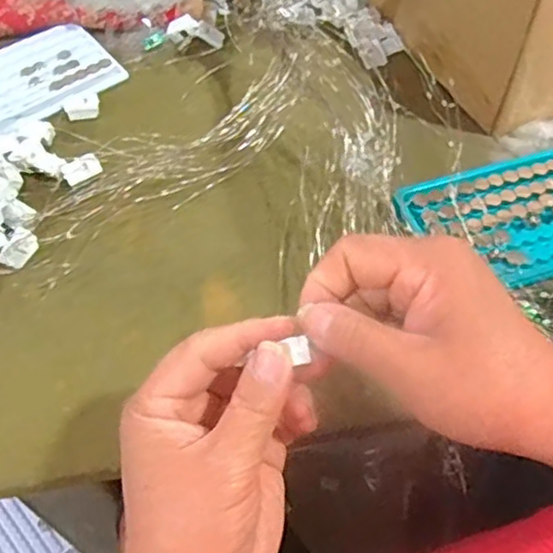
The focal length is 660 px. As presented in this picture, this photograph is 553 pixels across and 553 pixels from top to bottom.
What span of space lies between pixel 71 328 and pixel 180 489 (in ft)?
0.63

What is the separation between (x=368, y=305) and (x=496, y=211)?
0.642 feet

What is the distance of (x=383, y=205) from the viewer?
1.442ft

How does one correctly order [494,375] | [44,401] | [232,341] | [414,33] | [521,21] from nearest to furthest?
[494,375] → [232,341] → [44,401] → [521,21] → [414,33]

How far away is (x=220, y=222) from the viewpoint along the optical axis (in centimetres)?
47.9

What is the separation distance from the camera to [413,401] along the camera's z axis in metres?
0.27

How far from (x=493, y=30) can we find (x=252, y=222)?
21.8 centimetres

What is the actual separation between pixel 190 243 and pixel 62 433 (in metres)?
0.15

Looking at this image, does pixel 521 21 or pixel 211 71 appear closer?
pixel 521 21

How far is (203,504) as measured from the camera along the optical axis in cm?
26.6

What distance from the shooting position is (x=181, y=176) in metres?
0.46

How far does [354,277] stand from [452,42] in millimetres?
305

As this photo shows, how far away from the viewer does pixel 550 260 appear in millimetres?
441

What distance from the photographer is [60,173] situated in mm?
490

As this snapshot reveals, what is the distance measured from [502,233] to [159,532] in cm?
29.9

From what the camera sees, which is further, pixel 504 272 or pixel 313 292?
pixel 504 272

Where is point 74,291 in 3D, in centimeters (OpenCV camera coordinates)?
(-13.6, 1.0, 43.9)

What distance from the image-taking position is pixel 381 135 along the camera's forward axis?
0.46 meters

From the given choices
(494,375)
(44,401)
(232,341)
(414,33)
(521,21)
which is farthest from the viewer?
(414,33)

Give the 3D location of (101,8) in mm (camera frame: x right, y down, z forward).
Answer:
(-159, -244, 588)

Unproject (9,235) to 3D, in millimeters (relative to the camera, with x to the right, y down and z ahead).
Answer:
(-185, -28, 453)

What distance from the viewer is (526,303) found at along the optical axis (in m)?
0.40

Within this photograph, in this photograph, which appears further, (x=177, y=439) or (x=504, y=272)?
(x=504, y=272)
